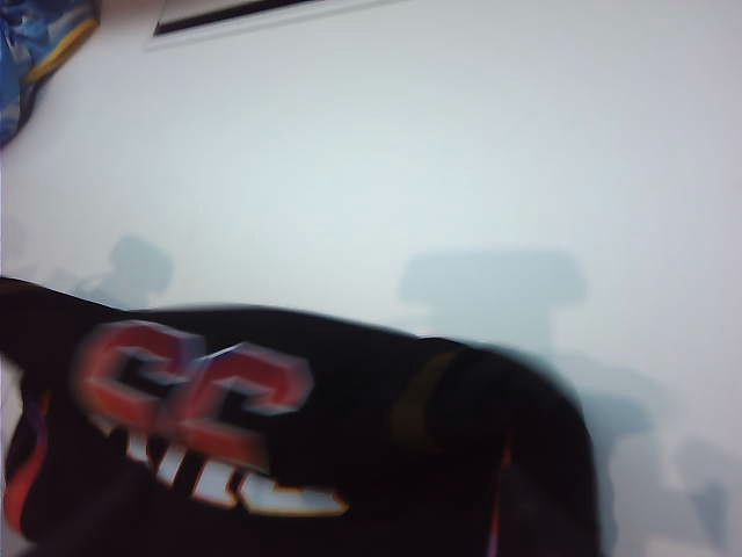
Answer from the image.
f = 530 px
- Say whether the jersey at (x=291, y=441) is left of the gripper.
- yes
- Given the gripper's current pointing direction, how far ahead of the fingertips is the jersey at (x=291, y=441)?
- Close to 0.114m.
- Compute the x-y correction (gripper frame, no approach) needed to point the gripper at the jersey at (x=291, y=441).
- Move 0.035m to the left and 0.120m down.
